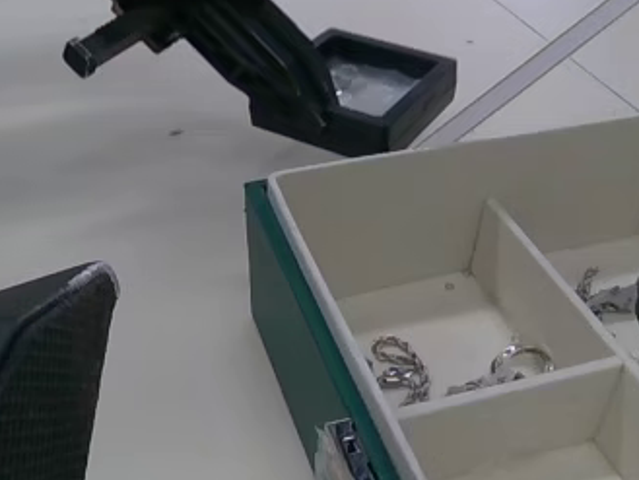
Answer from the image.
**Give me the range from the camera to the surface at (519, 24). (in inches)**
19.6 in

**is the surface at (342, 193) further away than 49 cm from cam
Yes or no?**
no

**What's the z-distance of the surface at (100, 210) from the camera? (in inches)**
12.5 in

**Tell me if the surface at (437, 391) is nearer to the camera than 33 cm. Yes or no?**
yes

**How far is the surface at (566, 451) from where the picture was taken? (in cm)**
22.6 cm

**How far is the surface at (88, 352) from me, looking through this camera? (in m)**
0.090 m

